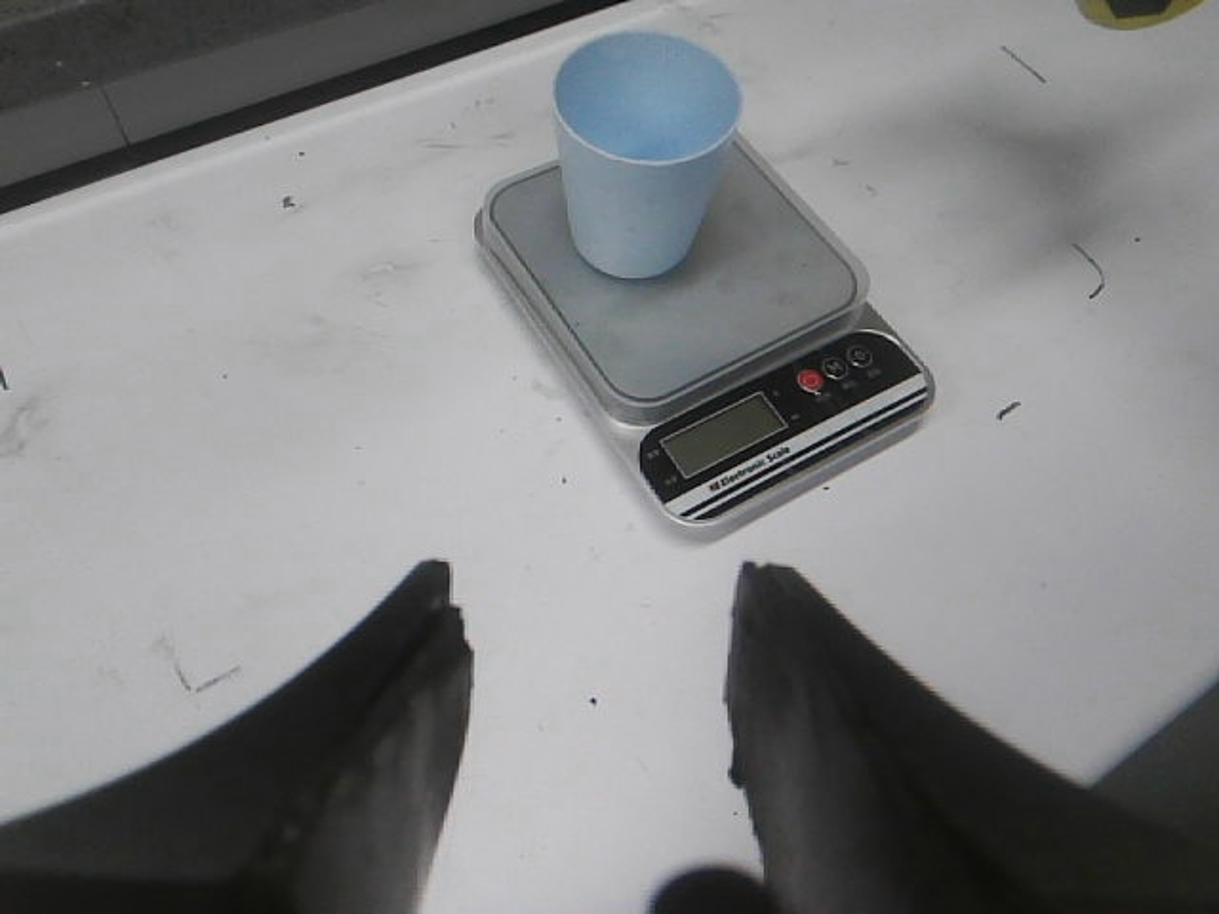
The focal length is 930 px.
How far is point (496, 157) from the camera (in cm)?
51.4
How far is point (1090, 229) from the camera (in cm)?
51.1
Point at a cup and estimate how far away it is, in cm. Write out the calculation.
Pixel: (644, 99)
Edges: (559, 155), (724, 155)
Size in the image = 724 - 559 = 165 px
Physical size ~ 6.5 cm
Depth = focal length * physical size / size in the image = 930 * 6.5 / 165 = 36.6 cm
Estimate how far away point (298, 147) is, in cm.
50.8
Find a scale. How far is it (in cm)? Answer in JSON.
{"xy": [743, 372], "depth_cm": 41.3}
